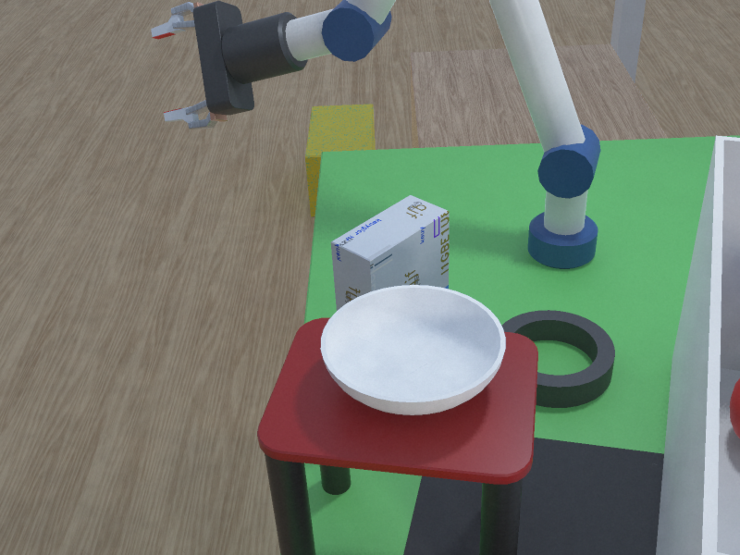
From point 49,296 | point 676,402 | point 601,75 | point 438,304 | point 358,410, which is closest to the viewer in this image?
point 358,410

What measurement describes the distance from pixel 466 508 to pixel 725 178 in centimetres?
32.0

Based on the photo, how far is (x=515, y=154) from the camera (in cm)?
113.2

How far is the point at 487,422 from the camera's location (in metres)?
0.53

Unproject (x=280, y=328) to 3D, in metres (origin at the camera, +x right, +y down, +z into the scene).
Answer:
(-0.220, 0.127, 2.197)

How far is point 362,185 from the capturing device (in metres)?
1.08

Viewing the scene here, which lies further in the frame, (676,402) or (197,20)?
(197,20)

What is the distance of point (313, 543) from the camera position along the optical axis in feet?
1.90

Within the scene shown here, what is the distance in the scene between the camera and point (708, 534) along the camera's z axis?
1.233 feet

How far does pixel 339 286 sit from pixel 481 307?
15.9cm

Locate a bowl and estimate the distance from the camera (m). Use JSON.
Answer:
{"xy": [413, 349], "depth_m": 0.579}

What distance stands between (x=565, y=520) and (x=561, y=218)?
1.129 feet

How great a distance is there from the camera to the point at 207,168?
2.90 metres

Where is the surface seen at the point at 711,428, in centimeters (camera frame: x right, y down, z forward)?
(16.3, 7.2, 42.5)

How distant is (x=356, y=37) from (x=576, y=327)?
34.5 centimetres

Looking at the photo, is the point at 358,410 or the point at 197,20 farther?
the point at 197,20

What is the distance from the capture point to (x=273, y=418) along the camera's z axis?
53.7cm

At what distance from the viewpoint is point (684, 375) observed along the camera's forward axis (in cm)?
61.4
